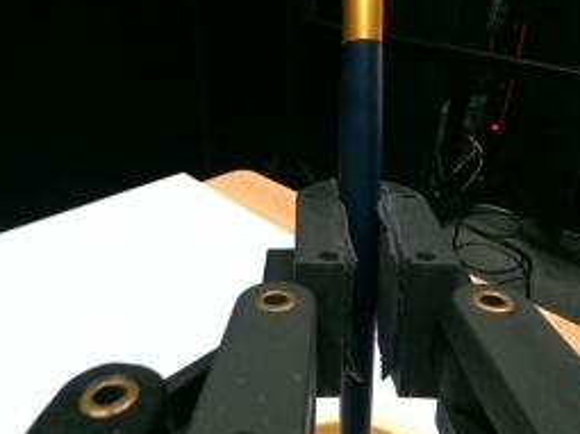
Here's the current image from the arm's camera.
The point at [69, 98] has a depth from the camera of 111.7 cm.
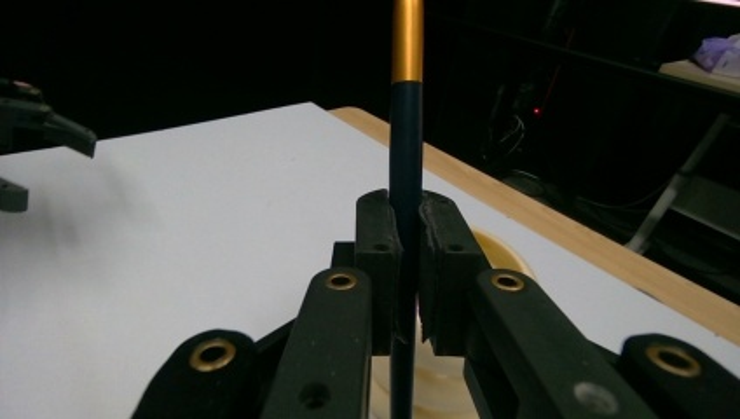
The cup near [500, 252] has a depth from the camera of 22.7 cm.
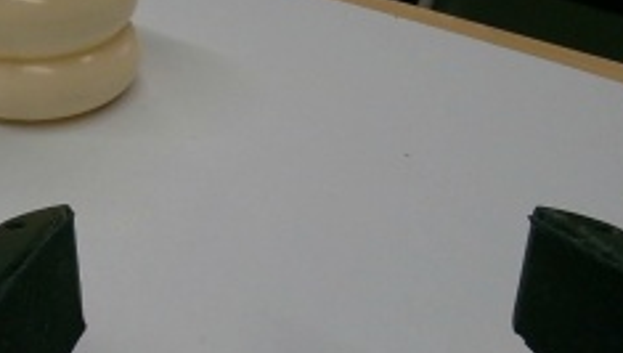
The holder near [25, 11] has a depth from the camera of 23.0 cm.
